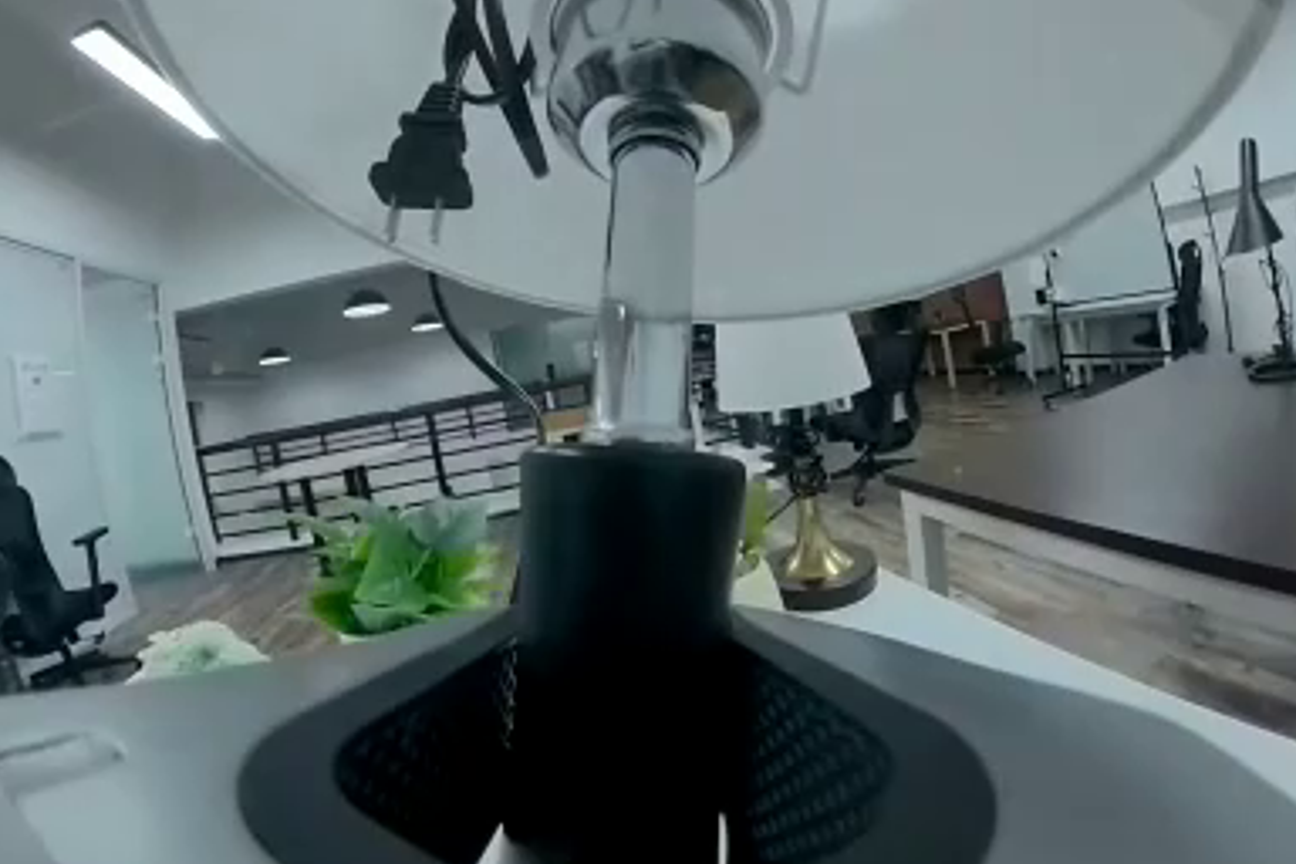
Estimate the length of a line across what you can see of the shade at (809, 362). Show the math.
Physical size ≈ 13.8 cm
Opposite edges: (718, 369), (863, 359)
Size in the image = √((863 - 718)² + (369 - 359)²) = 145 px
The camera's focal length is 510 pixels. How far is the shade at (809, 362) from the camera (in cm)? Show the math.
Depth = focal length · physical size / size in the image = 510 · 13.8 / 145 = 48.5 cm
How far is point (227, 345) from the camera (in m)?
3.508
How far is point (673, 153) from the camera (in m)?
0.099
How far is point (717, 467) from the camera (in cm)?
8.3
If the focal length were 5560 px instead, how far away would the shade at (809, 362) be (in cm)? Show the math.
Depth = focal length · physical size / size in the image = 5560 · 13.8 / 145 = 529.2 cm
